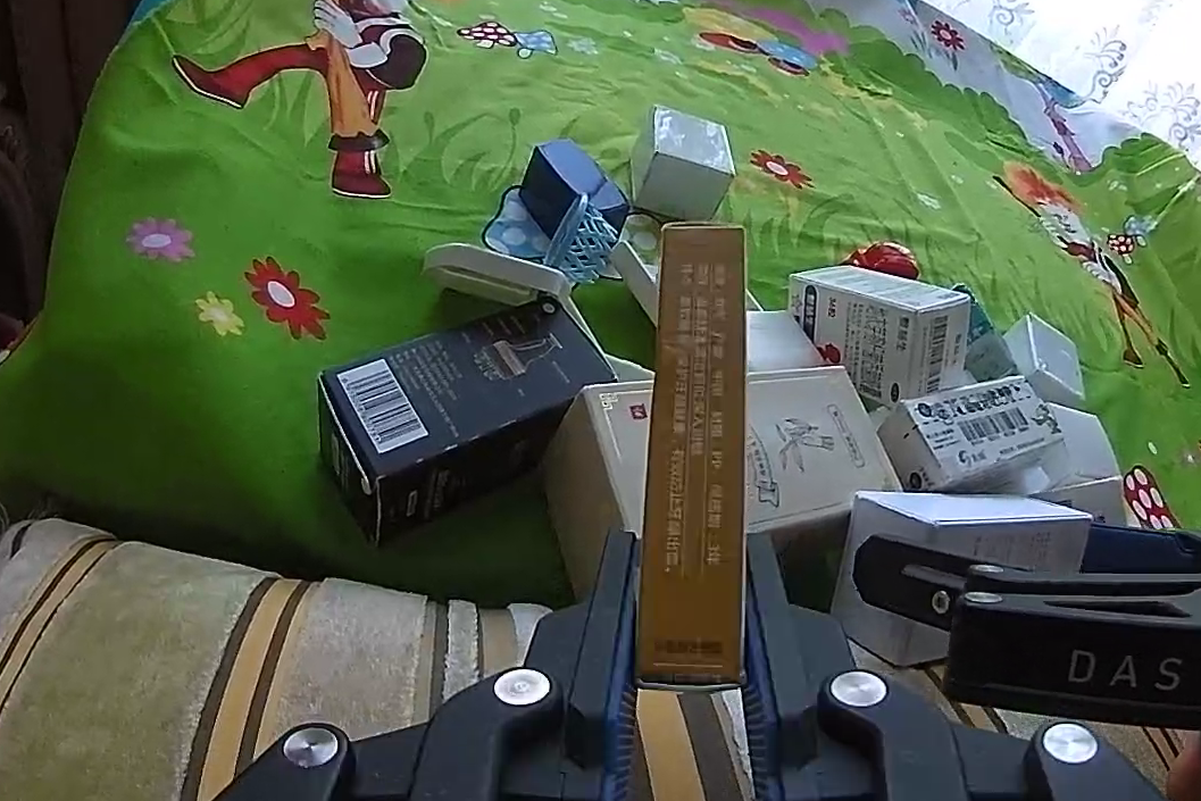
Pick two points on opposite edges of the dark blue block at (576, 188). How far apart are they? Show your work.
True span ≈ 3.6 cm
Endpoints: (537, 224), (599, 168)
Apparent span = √((599 - 537)² + (224 - 168)²) = 84 px
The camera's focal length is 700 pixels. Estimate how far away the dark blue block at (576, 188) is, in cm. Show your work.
Distance = focal length · true span / apparent span = 700 · 3.6 / 84 = 30.0 cm
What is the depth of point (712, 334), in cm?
11.1
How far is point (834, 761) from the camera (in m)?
0.07
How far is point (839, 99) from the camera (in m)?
0.52
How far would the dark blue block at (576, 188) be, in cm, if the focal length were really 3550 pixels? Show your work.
Distance = focal length · true span / apparent span = 3550 · 3.6 / 84 = 152.1 cm
